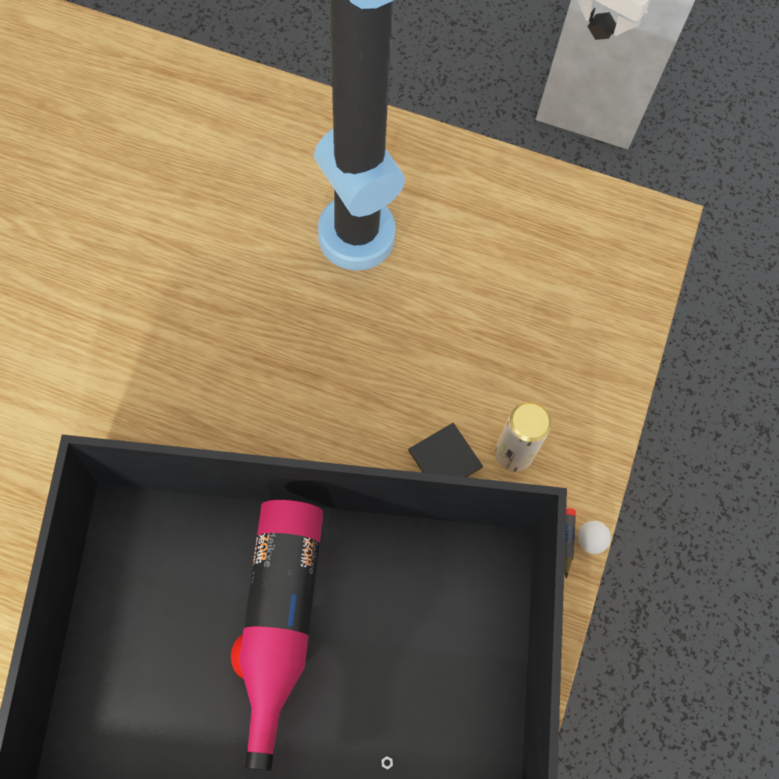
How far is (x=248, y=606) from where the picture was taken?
1.235 metres

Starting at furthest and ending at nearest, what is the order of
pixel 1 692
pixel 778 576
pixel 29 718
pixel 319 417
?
pixel 778 576 → pixel 319 417 → pixel 1 692 → pixel 29 718

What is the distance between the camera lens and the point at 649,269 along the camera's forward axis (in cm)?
156.4

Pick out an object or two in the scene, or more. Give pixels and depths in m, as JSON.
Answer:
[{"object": "ball", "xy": [593, 537], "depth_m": 1.366}, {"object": "bottle", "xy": [278, 616], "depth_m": 1.209}]

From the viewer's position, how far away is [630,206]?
63.10 inches

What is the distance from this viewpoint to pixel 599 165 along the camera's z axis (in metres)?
2.414

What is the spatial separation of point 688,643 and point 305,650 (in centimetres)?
105.4

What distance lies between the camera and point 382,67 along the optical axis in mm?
1163

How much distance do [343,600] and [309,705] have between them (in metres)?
0.136

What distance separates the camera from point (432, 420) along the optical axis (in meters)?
1.459

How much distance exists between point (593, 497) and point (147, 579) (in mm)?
597

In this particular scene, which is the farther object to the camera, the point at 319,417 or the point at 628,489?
the point at 628,489

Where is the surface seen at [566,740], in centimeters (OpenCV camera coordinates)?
(32.6, 64.5, 194.6)

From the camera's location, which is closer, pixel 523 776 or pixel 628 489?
pixel 523 776

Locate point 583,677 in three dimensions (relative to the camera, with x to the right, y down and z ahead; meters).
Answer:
(0.364, 0.541, 1.989)

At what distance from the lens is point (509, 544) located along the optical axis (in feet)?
4.581

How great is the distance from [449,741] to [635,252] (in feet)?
2.468

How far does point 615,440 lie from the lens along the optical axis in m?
1.461
